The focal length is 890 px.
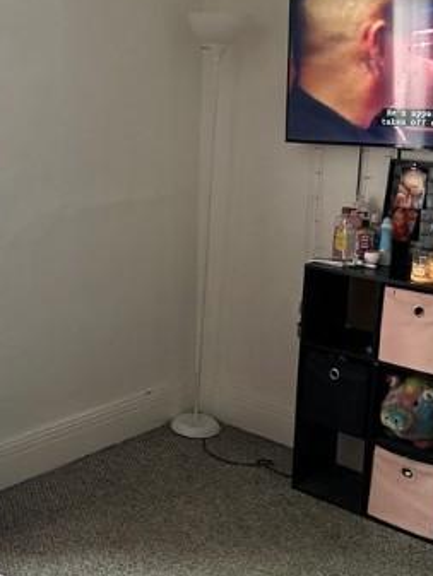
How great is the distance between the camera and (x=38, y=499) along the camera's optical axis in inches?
134

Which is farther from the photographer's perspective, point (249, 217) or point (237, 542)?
point (249, 217)

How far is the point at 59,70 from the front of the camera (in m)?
3.40

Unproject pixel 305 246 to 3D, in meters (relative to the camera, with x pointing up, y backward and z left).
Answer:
(0.18, -3.88, -0.37)

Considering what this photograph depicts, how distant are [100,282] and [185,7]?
4.12 ft

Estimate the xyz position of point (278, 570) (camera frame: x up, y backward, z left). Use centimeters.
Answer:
(-95, -304, -20)

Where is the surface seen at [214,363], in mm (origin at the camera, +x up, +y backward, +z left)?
(-358, -4273, 13)

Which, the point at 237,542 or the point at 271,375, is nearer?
the point at 237,542

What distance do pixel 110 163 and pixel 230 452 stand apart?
135 centimetres

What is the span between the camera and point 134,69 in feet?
12.1

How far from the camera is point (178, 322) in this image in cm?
419

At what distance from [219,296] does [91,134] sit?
105cm

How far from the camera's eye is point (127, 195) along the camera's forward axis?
3.79 metres

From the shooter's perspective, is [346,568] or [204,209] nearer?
[346,568]

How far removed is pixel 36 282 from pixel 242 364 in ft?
3.76

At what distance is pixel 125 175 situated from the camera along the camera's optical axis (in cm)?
377

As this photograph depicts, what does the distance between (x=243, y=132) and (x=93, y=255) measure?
883 millimetres

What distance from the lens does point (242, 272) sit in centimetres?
411

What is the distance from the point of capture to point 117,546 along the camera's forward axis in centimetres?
312

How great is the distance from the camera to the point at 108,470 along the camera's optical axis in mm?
3676

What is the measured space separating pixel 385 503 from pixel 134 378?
1.24 metres
